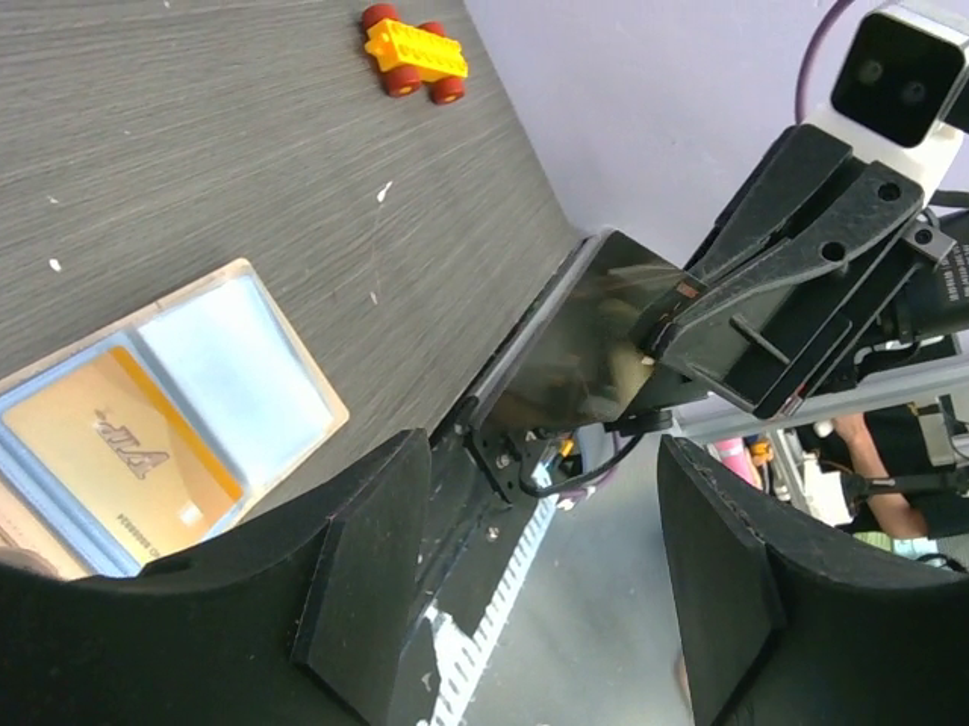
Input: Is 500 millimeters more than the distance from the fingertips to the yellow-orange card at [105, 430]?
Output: yes
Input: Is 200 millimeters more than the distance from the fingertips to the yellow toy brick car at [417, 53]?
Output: no
